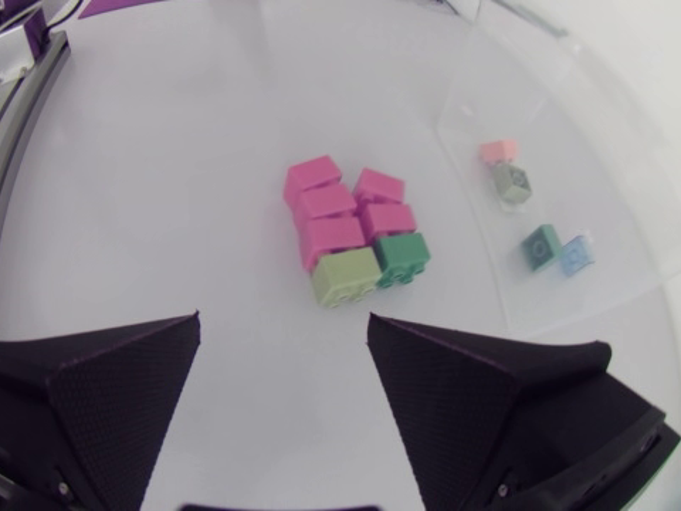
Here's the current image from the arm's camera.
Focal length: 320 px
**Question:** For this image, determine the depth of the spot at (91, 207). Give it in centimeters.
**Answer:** 18.0 cm

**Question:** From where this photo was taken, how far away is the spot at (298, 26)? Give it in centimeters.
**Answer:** 37.4 cm

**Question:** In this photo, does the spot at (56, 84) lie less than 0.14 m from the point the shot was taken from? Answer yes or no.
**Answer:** No

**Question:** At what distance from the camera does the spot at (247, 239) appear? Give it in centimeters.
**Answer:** 20.5 cm

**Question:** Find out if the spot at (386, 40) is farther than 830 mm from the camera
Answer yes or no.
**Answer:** No

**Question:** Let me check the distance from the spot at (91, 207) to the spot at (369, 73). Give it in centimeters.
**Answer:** 33.1 cm

